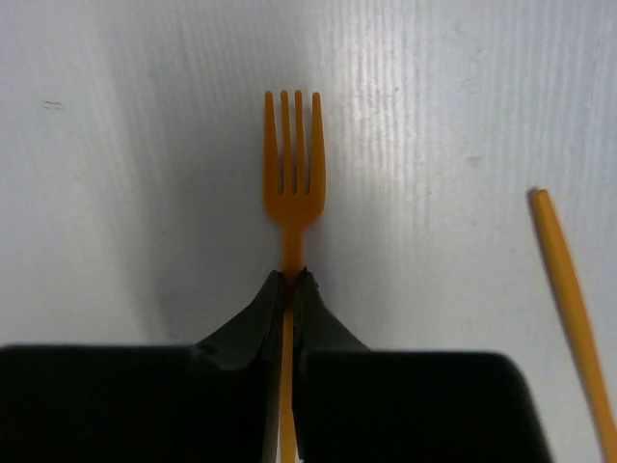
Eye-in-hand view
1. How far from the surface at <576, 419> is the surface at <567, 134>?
5.0in.
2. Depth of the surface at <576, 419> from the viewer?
6.7in.
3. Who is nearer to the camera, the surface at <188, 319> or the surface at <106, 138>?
The surface at <106, 138>.
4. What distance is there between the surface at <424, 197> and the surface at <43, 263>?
5.9in.
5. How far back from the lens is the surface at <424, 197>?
5.5in.
